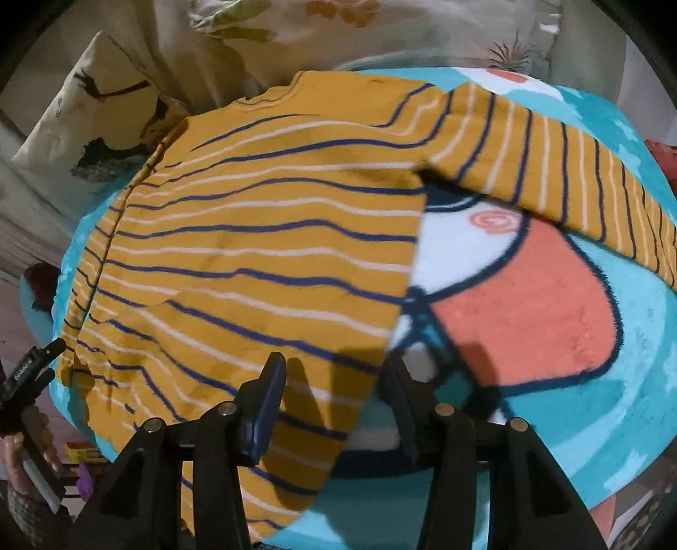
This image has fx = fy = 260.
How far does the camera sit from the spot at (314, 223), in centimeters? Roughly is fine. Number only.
18
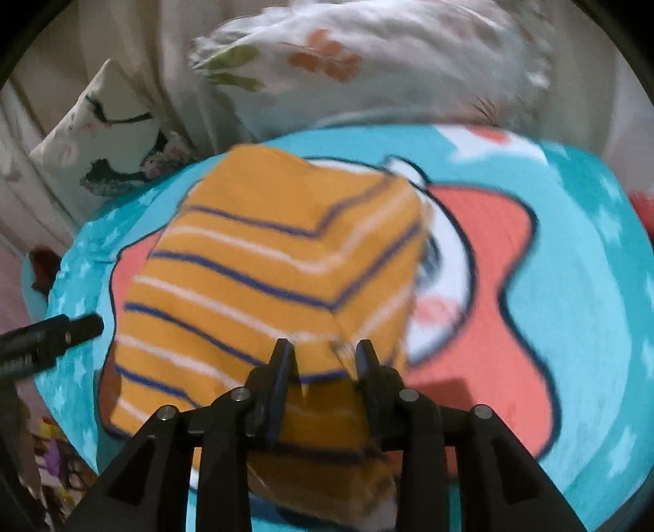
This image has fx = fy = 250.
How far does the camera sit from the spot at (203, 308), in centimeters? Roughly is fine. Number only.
13
